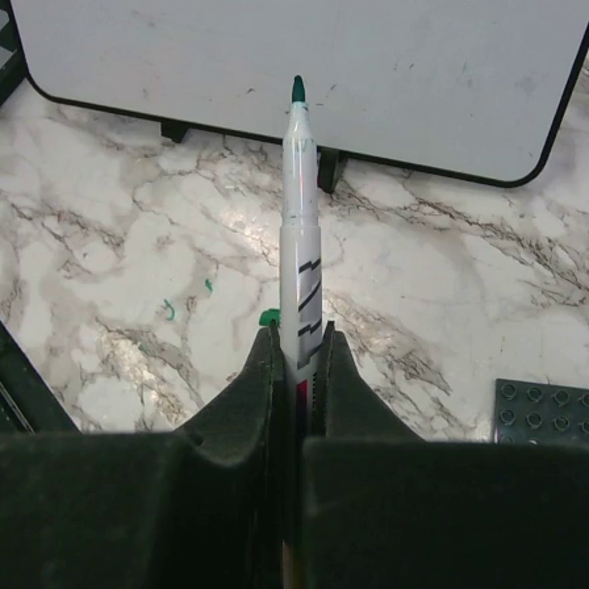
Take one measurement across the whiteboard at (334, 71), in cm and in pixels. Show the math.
Actual size ≈ 40.9 cm
Edges: (29, 71), (577, 71)
Size in the image = 577 - 29 = 548 px
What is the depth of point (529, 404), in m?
0.331
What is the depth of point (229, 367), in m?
0.378
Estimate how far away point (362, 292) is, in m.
0.381
